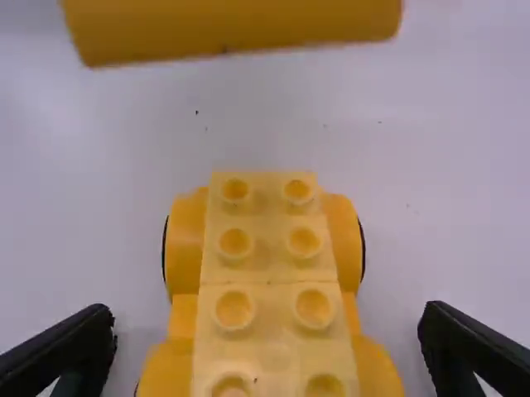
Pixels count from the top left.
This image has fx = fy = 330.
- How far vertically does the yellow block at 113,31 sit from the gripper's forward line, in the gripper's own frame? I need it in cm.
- 7.4 centimeters up
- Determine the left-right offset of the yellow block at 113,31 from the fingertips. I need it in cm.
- 1.5 centimeters to the left
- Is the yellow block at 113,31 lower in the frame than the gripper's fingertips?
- no
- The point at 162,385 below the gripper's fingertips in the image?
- yes
